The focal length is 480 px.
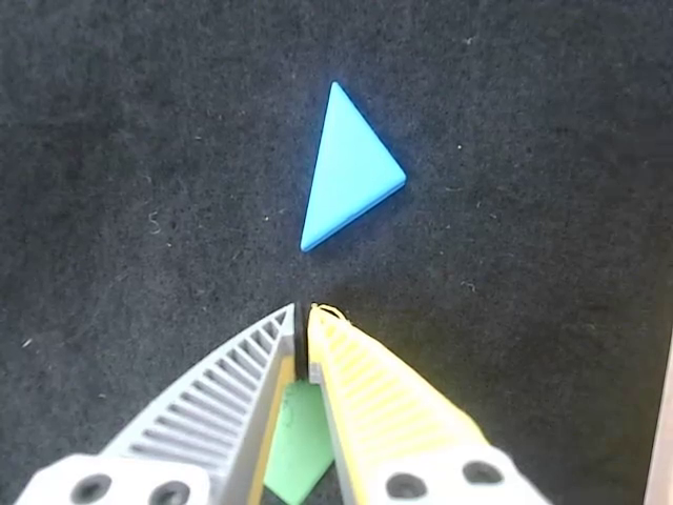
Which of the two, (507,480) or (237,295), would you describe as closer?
(507,480)

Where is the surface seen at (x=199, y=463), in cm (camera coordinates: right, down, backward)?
(-2.1, 3.6, -7.9)

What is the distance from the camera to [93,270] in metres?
0.139

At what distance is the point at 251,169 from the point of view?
0.451 ft

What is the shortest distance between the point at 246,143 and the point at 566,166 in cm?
8.9

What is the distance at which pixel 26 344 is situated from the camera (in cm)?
13.9

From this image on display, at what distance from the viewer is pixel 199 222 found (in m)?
0.137

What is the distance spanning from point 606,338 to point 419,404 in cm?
6.6

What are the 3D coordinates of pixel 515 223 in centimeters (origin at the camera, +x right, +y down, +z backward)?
(5.2, -0.6, -13.0)

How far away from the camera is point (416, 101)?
0.442ft

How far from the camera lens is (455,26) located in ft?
0.443

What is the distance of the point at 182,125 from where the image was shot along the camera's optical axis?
0.460 ft

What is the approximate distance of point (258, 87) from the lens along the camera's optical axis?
0.457 ft

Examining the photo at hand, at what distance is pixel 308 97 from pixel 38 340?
105mm

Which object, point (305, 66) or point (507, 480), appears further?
point (305, 66)

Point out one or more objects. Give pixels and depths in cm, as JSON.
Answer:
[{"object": "light blue triangle", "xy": [347, 169], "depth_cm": 12.6}]

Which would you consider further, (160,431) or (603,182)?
(603,182)

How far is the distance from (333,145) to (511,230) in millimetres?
53
